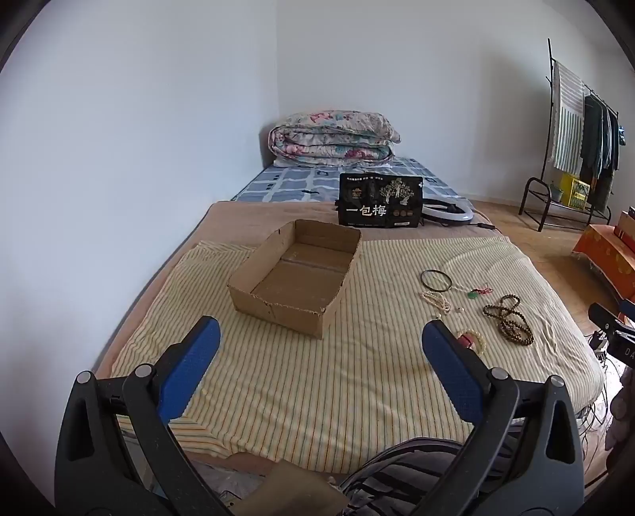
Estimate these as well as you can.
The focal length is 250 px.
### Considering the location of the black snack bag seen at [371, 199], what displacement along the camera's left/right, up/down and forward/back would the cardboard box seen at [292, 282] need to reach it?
right: 19.3 centimeters, up: 19.6 centimeters and forward: 17.5 centimeters

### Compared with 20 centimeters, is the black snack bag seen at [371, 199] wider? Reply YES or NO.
NO

